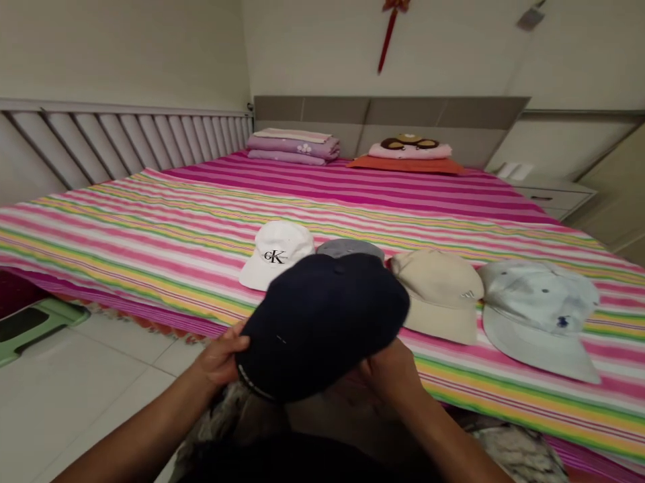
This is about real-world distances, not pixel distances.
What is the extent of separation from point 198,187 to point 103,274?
72.2cm

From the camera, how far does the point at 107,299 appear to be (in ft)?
1.93

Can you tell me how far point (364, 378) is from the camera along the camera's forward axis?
0.850ft

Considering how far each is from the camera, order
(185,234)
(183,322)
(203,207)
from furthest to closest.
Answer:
(203,207) > (185,234) > (183,322)

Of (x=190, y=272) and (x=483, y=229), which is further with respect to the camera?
(x=483, y=229)

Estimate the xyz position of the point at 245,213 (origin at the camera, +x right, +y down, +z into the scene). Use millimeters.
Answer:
(-295, -139, 772)

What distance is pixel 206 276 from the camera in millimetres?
472

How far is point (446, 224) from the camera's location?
84.5 centimetres

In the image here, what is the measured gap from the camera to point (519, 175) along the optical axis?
6.106ft

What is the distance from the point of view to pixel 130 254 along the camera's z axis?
50.3 centimetres

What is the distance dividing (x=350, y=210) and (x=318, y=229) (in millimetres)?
252

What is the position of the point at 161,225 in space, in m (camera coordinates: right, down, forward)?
(-0.541, -0.074, 0.644)

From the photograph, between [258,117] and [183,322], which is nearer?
[183,322]

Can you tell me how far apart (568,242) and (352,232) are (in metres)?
0.73

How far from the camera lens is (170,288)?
43.9 centimetres

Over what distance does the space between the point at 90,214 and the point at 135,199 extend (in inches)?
8.30

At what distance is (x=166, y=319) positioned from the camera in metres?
0.57

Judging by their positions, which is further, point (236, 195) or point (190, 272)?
point (236, 195)

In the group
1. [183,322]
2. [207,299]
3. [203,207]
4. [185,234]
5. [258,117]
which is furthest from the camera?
[258,117]

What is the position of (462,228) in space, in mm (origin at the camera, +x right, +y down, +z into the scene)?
(489, -62, 829)

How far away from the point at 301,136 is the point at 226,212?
1.18 metres

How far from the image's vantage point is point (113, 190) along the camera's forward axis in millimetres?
823

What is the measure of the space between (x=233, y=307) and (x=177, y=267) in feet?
0.68
